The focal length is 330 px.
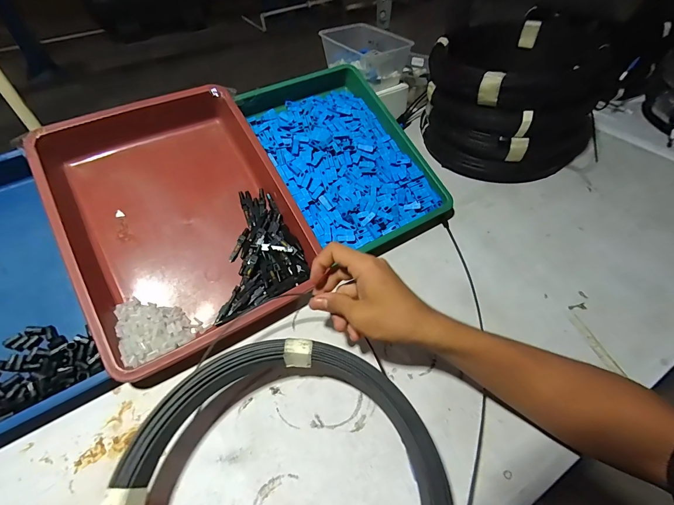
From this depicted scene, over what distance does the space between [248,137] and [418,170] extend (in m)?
0.264

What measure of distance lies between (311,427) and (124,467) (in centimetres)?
16.0

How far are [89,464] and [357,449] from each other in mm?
261

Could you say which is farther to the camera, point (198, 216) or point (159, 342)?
point (198, 216)

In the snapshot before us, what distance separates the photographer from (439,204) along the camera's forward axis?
20.00 inches

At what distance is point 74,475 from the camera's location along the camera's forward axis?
0.316 metres

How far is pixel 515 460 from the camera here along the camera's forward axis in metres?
0.304

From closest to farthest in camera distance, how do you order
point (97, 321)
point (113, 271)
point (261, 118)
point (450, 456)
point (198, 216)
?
point (450, 456) → point (97, 321) → point (113, 271) → point (198, 216) → point (261, 118)

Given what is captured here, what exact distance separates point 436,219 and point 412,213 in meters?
0.048

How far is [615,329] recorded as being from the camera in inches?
15.08

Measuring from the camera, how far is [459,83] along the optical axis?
49.7cm

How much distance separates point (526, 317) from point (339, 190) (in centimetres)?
30.4

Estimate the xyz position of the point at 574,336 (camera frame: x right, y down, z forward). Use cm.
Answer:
(27.6, 9.7, 38.2)

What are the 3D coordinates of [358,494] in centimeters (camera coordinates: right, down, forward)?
(1.9, 21.6, 29.4)

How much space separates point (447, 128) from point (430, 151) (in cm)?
7.4

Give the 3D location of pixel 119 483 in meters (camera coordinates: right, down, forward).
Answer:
(-0.164, 0.174, 0.248)

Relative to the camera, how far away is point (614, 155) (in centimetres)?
59.1

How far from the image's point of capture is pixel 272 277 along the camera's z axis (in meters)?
0.439

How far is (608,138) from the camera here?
639mm

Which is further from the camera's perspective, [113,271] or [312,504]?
[113,271]

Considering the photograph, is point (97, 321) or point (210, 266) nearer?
point (97, 321)

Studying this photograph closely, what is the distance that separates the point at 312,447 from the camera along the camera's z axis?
322 millimetres

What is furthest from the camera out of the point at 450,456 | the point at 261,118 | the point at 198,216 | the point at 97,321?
the point at 261,118
